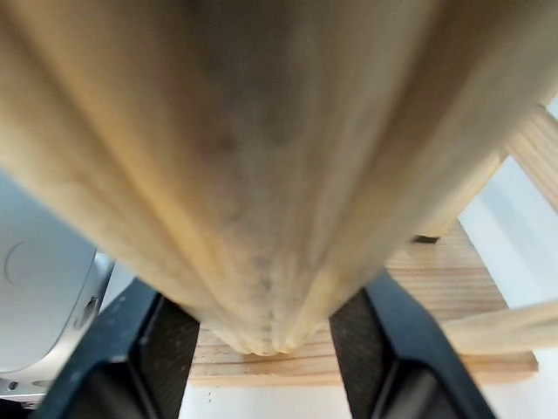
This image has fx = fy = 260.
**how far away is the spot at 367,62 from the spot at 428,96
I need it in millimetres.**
11 mm

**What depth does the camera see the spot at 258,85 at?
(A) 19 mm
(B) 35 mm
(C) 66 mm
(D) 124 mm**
B

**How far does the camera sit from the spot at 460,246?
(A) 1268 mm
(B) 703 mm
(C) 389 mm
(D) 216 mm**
D

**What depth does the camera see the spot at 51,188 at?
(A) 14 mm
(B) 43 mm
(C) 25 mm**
B

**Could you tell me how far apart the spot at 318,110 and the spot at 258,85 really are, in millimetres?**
9 mm

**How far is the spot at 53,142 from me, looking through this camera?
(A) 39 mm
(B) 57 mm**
A

